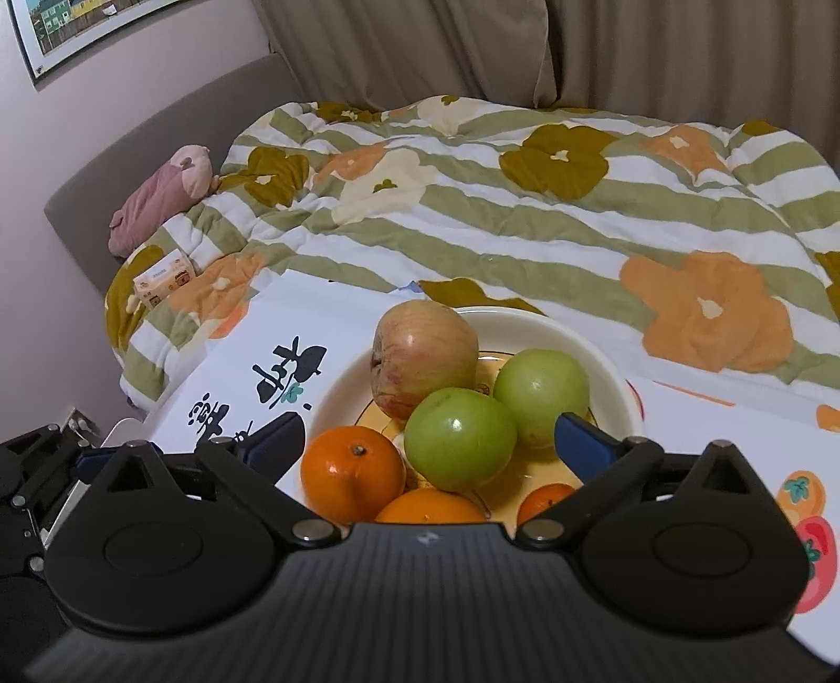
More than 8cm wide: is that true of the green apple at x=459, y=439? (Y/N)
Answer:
N.
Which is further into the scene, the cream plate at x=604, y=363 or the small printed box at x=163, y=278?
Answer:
The small printed box is further away.
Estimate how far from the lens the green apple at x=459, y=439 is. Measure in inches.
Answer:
Looks like 6.8in.
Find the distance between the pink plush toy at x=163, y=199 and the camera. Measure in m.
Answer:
That's 0.877m.
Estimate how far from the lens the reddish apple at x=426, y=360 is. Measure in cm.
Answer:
About 20.7cm.
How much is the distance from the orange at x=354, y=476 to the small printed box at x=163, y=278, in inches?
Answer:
It's about 33.3in.
